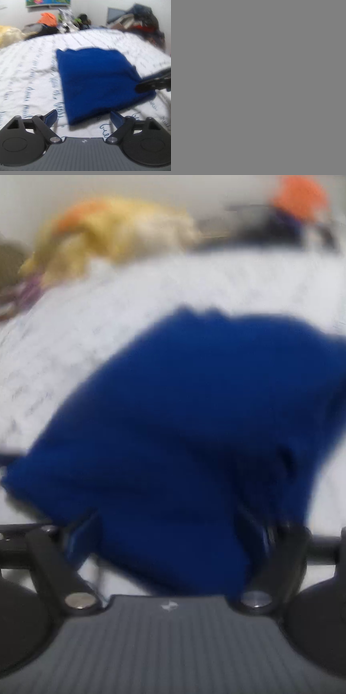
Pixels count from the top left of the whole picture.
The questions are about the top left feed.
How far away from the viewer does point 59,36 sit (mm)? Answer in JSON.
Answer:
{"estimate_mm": 602}
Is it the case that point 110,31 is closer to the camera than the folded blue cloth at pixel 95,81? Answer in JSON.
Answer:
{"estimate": false}
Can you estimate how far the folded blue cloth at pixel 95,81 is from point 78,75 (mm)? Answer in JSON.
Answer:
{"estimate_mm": 39}
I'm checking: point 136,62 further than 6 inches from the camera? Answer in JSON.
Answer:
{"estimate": true}
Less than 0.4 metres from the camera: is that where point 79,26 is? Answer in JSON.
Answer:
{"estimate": false}
